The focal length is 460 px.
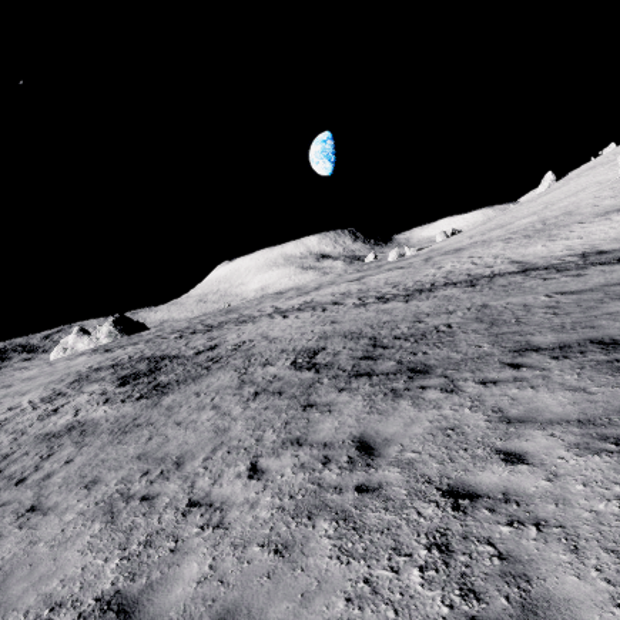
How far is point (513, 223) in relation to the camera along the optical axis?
63991mm

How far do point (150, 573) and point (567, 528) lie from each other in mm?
4772

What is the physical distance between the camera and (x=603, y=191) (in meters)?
52.9

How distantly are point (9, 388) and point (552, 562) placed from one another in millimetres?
48796

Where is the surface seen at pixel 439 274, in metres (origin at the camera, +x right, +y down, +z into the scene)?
(10.71, -2.77, 37.06)

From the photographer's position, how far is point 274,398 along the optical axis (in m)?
12.3

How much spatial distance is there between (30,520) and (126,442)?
3.70 m

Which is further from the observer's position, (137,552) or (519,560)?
(137,552)

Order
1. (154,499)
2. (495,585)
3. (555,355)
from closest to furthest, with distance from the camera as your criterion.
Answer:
(495,585) < (154,499) < (555,355)

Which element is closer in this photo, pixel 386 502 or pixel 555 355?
pixel 386 502

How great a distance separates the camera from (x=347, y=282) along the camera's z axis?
6174 cm

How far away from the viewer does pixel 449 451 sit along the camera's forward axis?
6349mm

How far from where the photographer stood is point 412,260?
69502 millimetres

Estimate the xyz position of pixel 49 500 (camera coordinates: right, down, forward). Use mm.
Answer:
(-5153, 3838, 9146)

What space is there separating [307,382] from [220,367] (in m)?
8.58

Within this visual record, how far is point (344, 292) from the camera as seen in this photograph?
47.0m

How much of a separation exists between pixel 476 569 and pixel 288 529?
245 centimetres

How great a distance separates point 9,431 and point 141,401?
617cm

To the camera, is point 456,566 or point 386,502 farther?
point 386,502

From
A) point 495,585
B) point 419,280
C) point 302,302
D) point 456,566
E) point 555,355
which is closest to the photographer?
point 495,585

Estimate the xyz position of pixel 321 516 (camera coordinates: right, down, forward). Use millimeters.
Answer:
(154, 2649, 5586)

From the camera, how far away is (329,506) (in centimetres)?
577

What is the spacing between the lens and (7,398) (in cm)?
3339
